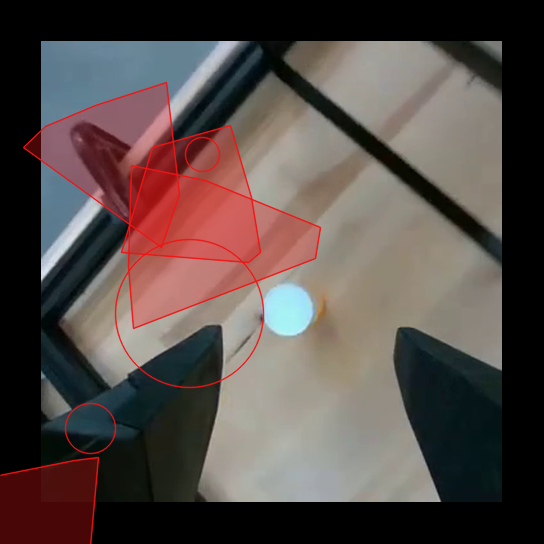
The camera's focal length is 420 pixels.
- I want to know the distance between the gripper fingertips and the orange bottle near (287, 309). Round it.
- ~10 cm
